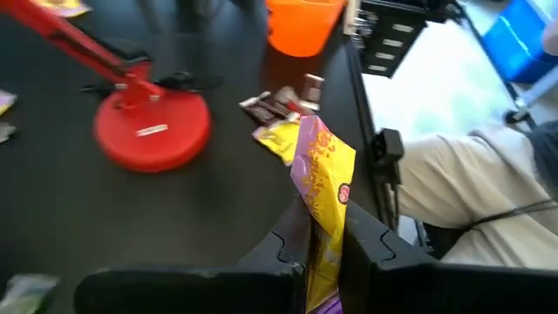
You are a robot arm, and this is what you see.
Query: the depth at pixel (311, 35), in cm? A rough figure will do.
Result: 50 centimeters
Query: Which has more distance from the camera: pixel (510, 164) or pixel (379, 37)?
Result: pixel (379, 37)
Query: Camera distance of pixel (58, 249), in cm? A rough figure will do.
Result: 31 centimeters
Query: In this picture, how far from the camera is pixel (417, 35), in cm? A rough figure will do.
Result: 72 centimeters
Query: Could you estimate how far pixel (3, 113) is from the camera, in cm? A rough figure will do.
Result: 38 centimeters
